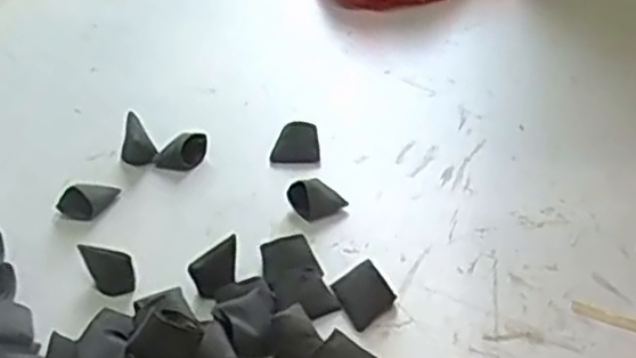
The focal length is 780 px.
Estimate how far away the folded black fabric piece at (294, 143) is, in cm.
68.7
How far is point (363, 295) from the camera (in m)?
0.547
